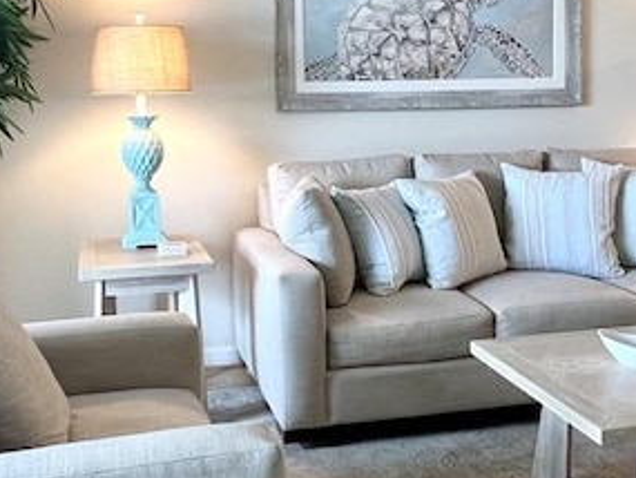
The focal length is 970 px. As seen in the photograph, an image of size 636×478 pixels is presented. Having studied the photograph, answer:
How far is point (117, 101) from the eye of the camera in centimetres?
393

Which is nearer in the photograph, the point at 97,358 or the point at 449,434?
the point at 97,358

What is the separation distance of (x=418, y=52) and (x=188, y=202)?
1.15 m

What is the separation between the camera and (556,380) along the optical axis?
2303mm

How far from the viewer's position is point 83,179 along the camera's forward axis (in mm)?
3936

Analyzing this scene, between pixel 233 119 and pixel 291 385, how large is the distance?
1346mm

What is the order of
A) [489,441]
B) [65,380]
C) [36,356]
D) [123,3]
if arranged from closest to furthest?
[36,356] < [65,380] < [489,441] < [123,3]

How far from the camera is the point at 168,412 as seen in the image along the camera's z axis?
7.58 feet

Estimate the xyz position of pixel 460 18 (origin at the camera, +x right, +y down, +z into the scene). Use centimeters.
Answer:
(62, -95, 412)

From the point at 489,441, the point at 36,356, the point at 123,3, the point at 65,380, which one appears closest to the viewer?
the point at 36,356

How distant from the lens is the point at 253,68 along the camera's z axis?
4002mm

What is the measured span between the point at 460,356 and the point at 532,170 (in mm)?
969

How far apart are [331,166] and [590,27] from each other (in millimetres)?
1433

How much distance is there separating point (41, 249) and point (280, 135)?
103 centimetres

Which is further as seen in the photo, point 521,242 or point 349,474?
point 521,242

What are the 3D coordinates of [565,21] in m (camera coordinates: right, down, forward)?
(1.10, -0.97, 4.20)

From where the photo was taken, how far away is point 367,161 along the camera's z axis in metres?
3.84

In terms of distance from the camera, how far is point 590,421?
204 centimetres

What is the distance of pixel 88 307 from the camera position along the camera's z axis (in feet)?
13.2

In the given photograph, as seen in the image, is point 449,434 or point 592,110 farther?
point 592,110

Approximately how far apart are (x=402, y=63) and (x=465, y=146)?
0.46 meters

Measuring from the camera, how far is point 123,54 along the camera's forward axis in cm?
347

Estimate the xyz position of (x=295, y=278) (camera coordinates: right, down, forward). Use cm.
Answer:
(-6, 12, 305)
